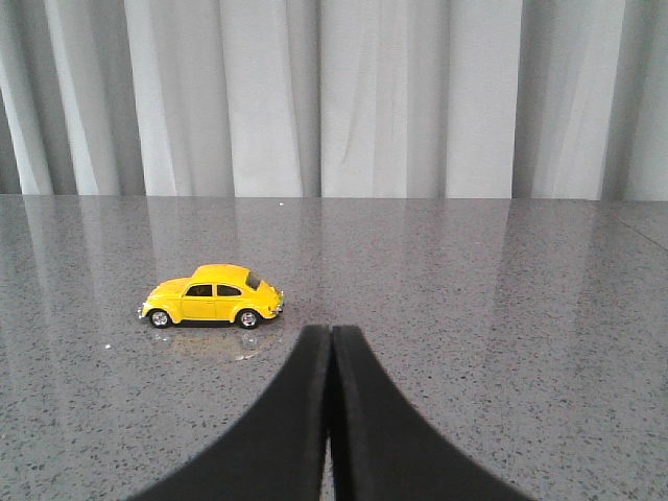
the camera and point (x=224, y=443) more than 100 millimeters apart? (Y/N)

N

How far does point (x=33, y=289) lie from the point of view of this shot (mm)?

463

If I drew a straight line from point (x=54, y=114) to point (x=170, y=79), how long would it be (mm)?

188

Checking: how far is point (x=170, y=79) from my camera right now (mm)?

721

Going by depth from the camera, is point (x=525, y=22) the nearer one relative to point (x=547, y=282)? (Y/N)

N

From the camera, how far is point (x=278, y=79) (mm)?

703

